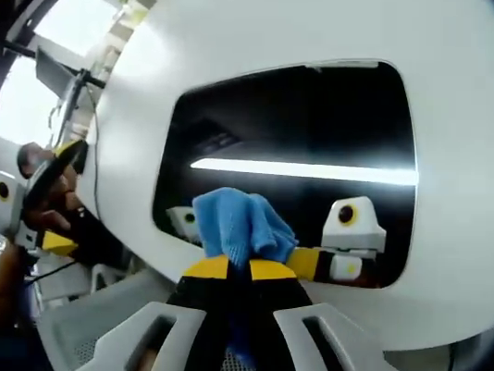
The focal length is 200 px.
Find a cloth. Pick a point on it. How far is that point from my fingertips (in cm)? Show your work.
Where the fingertips would meet: pixel (246, 248), depth ≈ 12.8 cm
Cloth: pixel (240, 227), depth ≈ 10.8 cm
Forward = object depth - fingertip depth = 10.8 - 12.8 = -2.0 cm
Right of the fingertips ≈ -0.5 cm
Down from the fingertips ≈ -2.2 cm
Distance = sqrt(forward^2 + right^2 + down^2) = sqrt((-2.0)^2 + (-0.5)^2 + (-2.2)^2) = 3.0 cm
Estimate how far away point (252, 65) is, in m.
0.173
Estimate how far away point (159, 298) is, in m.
0.167
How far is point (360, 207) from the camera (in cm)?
9.6
